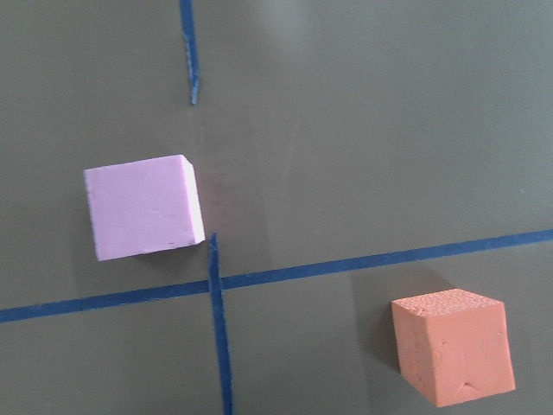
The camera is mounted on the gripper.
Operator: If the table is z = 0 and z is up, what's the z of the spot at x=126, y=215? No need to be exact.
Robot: 6 cm
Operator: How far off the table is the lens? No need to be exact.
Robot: 32 cm
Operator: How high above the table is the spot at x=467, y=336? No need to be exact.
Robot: 6 cm
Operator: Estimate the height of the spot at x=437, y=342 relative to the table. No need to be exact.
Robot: 6 cm
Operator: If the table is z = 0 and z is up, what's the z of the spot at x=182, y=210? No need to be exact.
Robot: 6 cm
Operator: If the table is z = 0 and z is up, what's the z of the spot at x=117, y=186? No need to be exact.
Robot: 6 cm
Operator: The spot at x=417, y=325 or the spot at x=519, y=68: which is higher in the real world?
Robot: the spot at x=417, y=325
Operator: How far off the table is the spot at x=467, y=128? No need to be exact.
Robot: 0 cm
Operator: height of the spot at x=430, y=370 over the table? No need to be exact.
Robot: 6 cm
